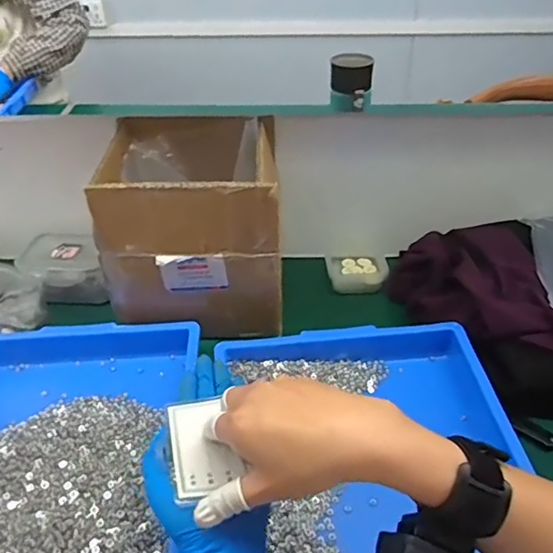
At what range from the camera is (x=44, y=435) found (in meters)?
0.586

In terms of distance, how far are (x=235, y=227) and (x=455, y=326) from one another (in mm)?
282

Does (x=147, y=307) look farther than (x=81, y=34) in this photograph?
No

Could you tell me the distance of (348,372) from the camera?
0.655 meters

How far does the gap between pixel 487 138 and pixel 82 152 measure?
1.797ft

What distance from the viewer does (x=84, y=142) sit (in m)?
0.739

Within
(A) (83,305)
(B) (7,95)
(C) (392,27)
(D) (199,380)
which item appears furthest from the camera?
(C) (392,27)

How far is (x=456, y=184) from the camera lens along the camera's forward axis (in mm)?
818

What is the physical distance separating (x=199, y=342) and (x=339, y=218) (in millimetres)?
264

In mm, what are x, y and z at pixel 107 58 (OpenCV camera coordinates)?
(-646, -834, 2168)

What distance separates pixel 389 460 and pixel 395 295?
46.7 cm

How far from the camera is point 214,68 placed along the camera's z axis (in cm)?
229.6

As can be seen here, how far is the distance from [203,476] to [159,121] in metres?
0.489

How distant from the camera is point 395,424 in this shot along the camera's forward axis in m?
0.333

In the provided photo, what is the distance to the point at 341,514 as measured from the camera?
51.5cm

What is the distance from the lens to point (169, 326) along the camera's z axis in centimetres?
68.1

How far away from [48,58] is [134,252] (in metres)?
0.978

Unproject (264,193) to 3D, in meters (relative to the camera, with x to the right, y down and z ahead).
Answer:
(-0.013, -0.086, 0.582)

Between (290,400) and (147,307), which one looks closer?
(290,400)

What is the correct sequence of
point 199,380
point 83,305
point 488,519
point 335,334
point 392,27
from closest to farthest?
1. point 488,519
2. point 199,380
3. point 335,334
4. point 83,305
5. point 392,27

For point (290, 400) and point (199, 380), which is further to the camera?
point (199, 380)

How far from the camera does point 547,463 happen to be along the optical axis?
56.6 cm

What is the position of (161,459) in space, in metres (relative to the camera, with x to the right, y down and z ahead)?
(-0.083, 0.132, 0.403)
